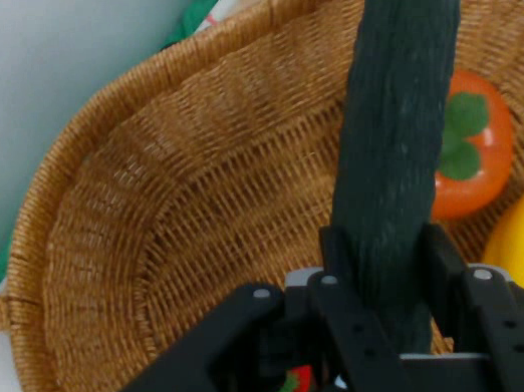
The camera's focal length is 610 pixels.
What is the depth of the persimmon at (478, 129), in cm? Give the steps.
Real size ≈ 7.1 cm
Edge pixels: (467, 214), (486, 80)
Size in pixels = √((486 - 467)² + (214 - 80)²) = 135 px
Depth = focal length · real size / size in pixels = 610 · 7.1 / 135 = 32.1 cm
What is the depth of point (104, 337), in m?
0.339
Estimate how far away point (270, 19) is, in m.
0.345
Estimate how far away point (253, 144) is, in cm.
38.6
